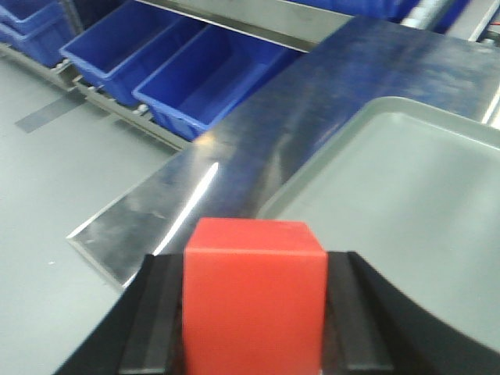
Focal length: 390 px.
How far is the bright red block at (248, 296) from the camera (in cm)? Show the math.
True span ≈ 3.5 cm
Edges: (182, 296), (326, 296)
Span in the image = 326 − 182 = 144 px
Distance = focal length × true span ÷ span in the image = 390 × 3.5 ÷ 144 = 9.5 cm
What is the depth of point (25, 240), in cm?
123.3
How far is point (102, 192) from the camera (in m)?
1.340
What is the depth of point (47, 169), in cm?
144.5
